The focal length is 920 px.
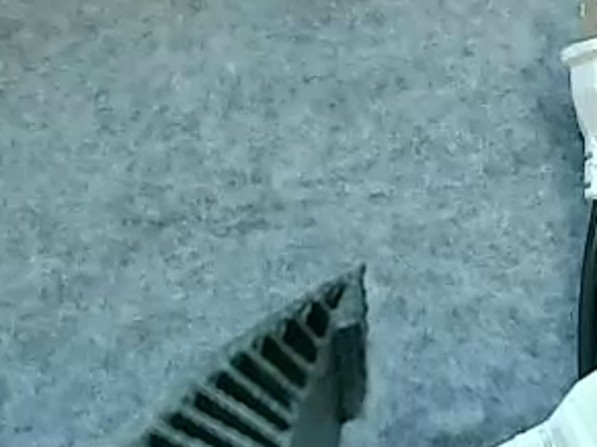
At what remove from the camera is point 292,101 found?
240 millimetres

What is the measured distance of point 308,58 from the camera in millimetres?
243

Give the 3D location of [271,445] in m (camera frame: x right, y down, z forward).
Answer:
(-0.003, 0.024, 0.101)

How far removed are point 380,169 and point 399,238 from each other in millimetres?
19

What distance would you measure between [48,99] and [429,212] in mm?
114

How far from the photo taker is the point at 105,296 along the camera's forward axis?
0.24 metres

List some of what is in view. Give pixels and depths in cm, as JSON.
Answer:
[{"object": "loose white plug", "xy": [587, 429], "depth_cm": 18.5}, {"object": "grey desk", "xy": [66, 33], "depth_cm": 27.1}]

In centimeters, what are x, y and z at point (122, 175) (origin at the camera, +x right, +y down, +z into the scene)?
(-4.5, -1.3, 24.8)

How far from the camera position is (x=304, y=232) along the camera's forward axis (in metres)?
0.23

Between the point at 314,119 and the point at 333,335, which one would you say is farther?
the point at 314,119

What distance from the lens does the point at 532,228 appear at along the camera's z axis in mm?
209

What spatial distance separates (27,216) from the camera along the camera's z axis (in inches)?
9.94

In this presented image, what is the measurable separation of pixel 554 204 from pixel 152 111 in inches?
4.33

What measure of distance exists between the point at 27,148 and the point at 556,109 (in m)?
0.14

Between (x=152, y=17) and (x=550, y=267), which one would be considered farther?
(x=152, y=17)

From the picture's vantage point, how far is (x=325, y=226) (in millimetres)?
225

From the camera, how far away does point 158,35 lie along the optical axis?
0.857ft

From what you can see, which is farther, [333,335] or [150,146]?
[150,146]
